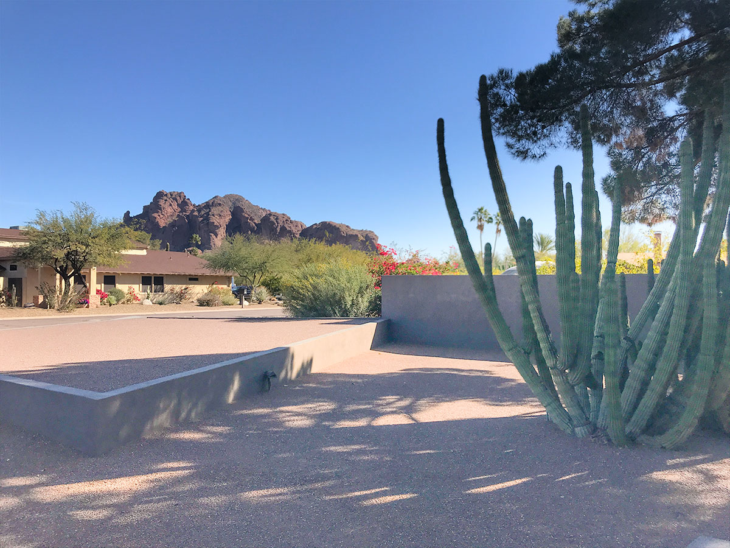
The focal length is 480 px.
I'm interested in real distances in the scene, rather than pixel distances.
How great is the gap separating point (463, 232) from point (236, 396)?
3.45 meters

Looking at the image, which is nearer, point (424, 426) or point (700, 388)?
point (700, 388)

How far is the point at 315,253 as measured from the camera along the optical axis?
74.1 ft

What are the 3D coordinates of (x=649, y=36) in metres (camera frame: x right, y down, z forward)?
(3.46, -2.88, 5.81)

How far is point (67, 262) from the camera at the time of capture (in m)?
26.8

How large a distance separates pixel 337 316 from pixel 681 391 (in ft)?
34.2

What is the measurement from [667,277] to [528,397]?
2604mm

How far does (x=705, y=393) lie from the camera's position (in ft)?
12.8

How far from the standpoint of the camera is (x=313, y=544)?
9.30ft

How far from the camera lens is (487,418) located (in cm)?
548

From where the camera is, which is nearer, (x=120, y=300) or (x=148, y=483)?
(x=148, y=483)

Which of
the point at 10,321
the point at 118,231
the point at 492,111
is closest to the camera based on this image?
the point at 492,111

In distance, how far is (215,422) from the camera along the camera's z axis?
16.7 ft

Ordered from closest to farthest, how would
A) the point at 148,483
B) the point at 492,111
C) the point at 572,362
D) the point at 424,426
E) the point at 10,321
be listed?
the point at 148,483 < the point at 572,362 < the point at 424,426 < the point at 492,111 < the point at 10,321

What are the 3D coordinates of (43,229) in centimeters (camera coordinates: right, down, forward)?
(-1743, -239, 2592)

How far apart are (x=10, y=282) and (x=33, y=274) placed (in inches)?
63.2

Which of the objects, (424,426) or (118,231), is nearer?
(424,426)

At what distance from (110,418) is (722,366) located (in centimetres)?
524

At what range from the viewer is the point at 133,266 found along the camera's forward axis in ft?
122

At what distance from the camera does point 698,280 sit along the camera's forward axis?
4.09 metres

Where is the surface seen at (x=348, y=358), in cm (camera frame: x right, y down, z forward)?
(-31, 164, 932)

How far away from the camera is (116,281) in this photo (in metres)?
35.9

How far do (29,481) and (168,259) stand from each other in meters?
41.2
